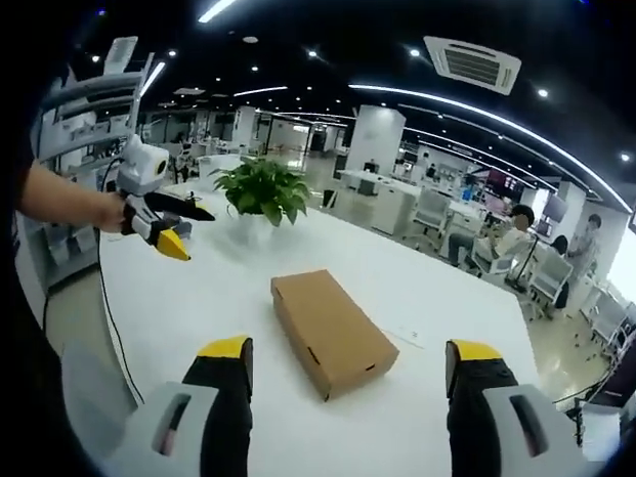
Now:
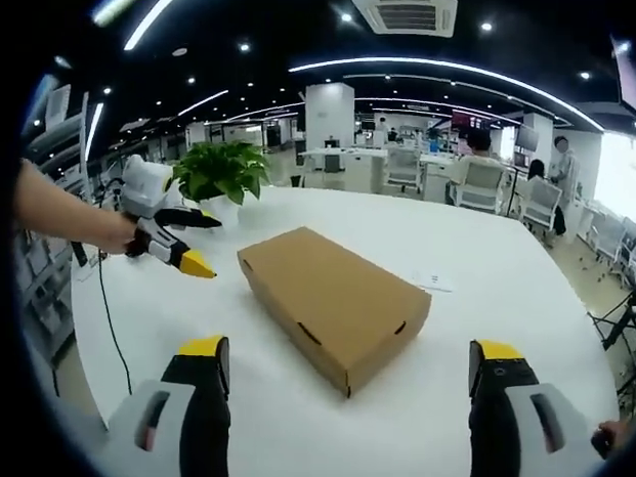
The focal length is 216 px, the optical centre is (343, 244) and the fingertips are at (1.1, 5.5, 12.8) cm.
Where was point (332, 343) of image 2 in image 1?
[326, 364]
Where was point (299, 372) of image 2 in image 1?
[294, 374]
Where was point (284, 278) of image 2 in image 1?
[303, 313]
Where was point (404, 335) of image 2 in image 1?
[372, 372]
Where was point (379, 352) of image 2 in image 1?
[354, 378]
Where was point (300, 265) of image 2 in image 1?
[316, 305]
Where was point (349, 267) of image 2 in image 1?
[350, 316]
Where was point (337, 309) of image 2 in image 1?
[334, 344]
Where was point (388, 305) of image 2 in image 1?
[367, 350]
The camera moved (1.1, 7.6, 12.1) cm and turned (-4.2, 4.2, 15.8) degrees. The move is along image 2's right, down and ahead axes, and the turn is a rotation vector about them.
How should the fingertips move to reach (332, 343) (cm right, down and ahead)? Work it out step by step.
Match in image 1: (326, 364)
Lens distortion: too large to triangulate
Estimated depth: about 19.8 cm
Right of the camera: about -1.1 cm
Down from the camera: about 9.8 cm
Offset = (right, down, depth) - fingertips = (-1.1, 9.8, 19.8) - (1.1, 5.5, 12.8) = (-2.2, 4.3, 7.0) cm
If I closed now, would that point be between the fingertips? no
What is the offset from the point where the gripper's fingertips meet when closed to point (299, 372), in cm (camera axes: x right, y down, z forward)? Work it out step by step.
Match in image 1: (294, 374)
Lens distortion: too large to triangulate
Estimated depth: about 25.3 cm
Right of the camera: about -6.0 cm
Down from the camera: about 17.4 cm
Offset = (right, down, depth) - fingertips = (-6.0, 17.4, 25.3) - (1.1, 5.5, 12.8) = (-7.1, 11.9, 12.5) cm
If I closed now, would that point be between the fingertips? no
